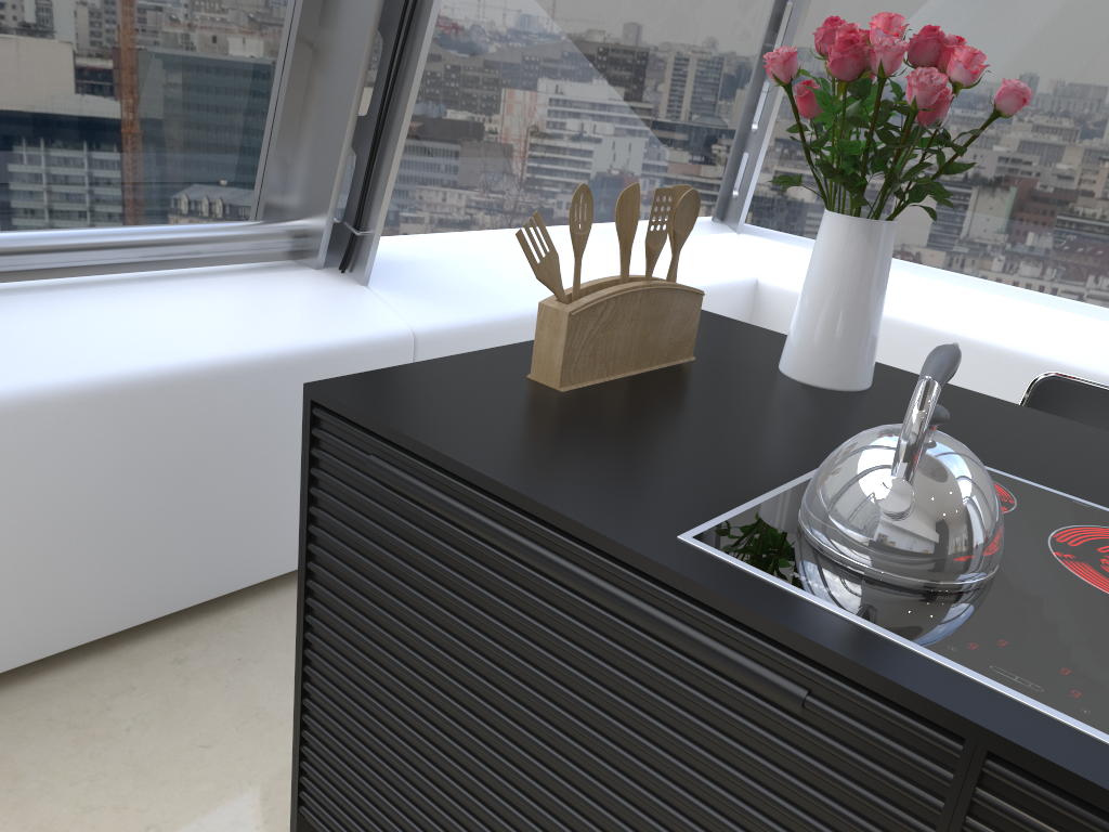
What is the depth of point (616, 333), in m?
1.532
